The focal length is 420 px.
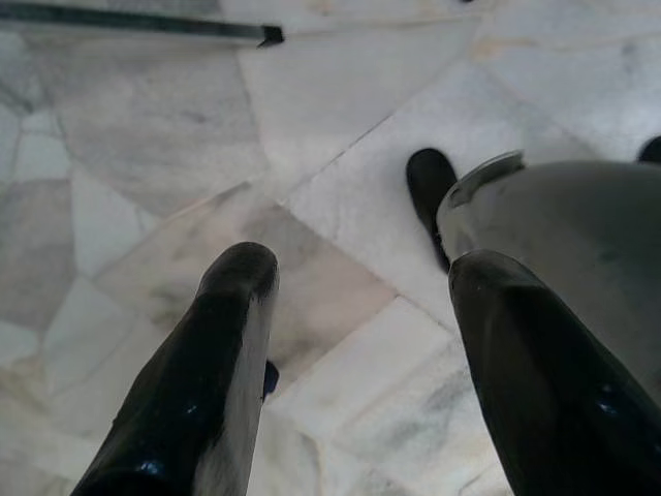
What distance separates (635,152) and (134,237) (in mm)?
759

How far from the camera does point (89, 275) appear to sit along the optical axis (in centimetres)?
71.6

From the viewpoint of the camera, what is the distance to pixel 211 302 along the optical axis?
0.070m

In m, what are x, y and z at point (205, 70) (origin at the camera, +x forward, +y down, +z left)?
(0.613, -0.259, 0.191)

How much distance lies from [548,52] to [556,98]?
6.1 centimetres

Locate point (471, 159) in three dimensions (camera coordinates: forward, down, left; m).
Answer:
(0.598, -0.125, -0.194)

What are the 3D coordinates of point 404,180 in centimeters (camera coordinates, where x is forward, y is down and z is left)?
(61.4, -9.8, -10.1)

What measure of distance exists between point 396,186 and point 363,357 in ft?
0.914

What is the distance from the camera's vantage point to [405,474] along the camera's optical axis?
72.7 cm

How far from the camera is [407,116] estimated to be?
0.595 m

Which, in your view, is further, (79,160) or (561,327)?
(79,160)

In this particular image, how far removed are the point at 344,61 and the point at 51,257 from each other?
1.932ft

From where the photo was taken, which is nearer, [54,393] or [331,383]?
[331,383]

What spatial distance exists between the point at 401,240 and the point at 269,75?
30.8 centimetres

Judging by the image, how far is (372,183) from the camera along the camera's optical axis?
0.621 m

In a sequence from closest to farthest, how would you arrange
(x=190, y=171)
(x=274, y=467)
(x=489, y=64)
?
(x=489, y=64) < (x=190, y=171) < (x=274, y=467)

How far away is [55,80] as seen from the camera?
2.120 feet

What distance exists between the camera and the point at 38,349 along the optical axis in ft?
2.554

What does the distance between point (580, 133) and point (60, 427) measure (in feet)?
3.463

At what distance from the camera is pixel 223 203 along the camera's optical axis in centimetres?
65.5

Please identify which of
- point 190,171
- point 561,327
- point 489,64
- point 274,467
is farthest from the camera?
point 274,467

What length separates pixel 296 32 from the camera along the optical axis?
58.5 centimetres

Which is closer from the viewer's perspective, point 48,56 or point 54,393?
point 48,56
